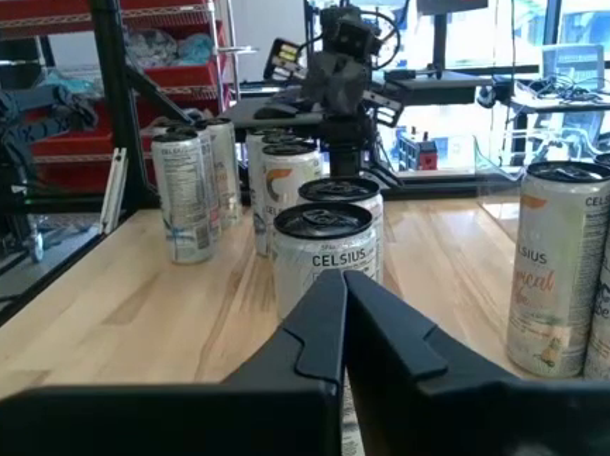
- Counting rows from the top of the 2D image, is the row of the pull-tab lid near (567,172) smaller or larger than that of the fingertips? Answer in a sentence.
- The row number is smaller for the pull-tab lid near (567,172).
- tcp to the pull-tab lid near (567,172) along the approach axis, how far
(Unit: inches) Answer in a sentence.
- The approach-axis offset between the TCP and the pull-tab lid near (567,172) is 8.1 in.
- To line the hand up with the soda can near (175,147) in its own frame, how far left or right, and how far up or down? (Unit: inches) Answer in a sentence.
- In gripper coordinates, pointing the fingers straight at the soda can near (175,147) calls for a shift of 6.2 in left and 2.3 in down.
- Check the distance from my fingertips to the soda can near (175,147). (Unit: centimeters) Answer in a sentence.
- Measured from the fingertips, the soda can near (175,147) is 44.7 cm away.
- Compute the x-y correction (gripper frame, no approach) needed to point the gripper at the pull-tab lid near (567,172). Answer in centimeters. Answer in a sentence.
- The in-plane displacement from the gripper axis to the pull-tab lid near (567,172) amounts to 16.7 cm right and 2.8 cm down.
